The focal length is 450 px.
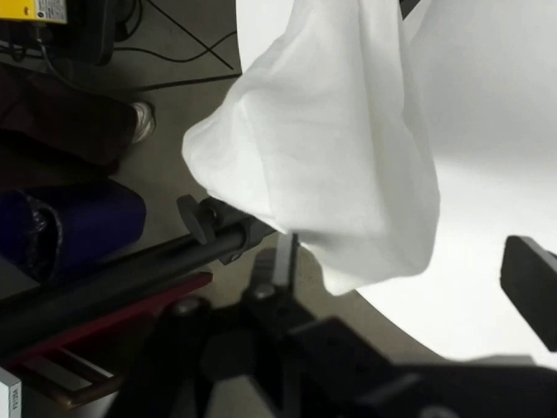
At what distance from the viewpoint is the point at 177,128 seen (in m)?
1.57

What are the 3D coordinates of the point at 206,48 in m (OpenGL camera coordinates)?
(-0.225, 0.511, -1.446)

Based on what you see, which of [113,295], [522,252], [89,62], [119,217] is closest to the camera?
[522,252]

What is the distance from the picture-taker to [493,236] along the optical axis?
0.49 metres

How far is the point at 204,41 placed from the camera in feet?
4.75

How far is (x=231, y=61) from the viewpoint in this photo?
1.41m

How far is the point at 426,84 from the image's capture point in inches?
19.25

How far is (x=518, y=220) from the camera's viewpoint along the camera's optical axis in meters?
0.47

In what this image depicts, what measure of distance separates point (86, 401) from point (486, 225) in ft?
3.56

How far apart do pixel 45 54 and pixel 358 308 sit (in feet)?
3.66

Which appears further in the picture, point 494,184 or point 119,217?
point 119,217

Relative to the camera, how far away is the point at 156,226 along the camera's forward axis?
67.36 inches

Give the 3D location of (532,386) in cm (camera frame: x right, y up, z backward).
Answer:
(5.1, -3.6, -8.7)

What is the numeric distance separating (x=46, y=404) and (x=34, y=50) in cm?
94.8

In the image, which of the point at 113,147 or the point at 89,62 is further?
the point at 113,147

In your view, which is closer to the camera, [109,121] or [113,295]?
[113,295]

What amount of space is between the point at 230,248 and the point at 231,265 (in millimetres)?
1238

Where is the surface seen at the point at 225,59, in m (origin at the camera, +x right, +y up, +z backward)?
(-0.165, 0.469, -1.420)

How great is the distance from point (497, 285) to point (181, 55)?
50.84 inches

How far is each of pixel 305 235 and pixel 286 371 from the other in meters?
0.10

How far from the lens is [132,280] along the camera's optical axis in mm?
294

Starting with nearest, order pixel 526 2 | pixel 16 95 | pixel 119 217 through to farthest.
1. pixel 526 2
2. pixel 16 95
3. pixel 119 217

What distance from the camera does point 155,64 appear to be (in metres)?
1.56
